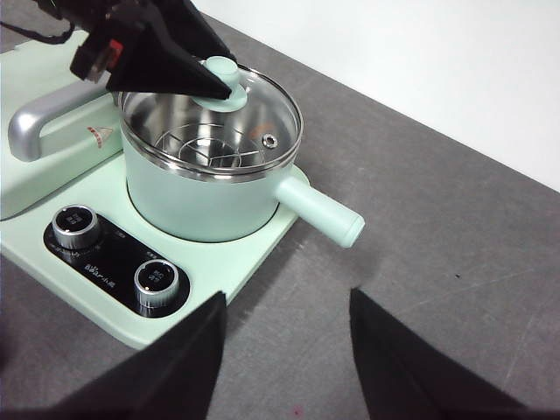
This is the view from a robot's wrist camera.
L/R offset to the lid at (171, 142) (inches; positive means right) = -4.4
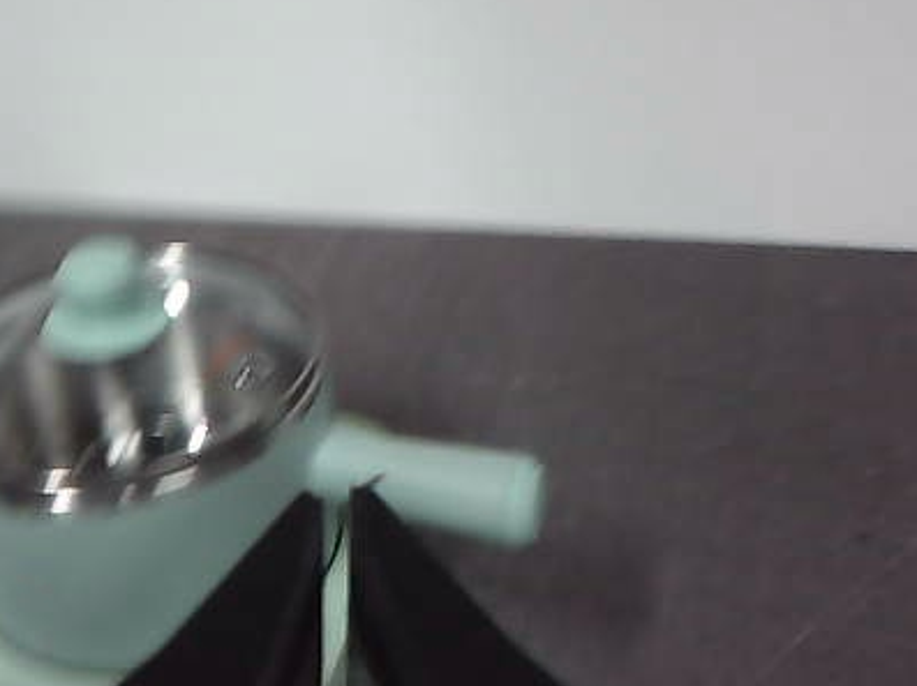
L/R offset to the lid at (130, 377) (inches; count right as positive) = -3.1
